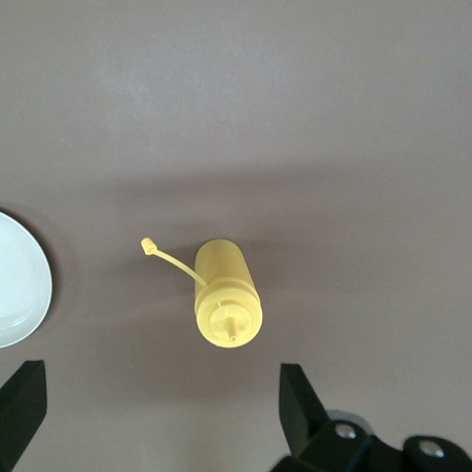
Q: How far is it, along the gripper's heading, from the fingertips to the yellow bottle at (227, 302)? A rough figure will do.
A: Something like 19 cm.
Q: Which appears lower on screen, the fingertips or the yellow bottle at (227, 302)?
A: In the photo, the fingertips appear lower than the yellow bottle at (227, 302).
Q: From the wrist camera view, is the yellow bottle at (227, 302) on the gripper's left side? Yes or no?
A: No
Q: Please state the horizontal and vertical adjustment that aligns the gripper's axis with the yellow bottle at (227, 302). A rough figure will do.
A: It's 4 cm right and 3 cm down in the gripper's frame.
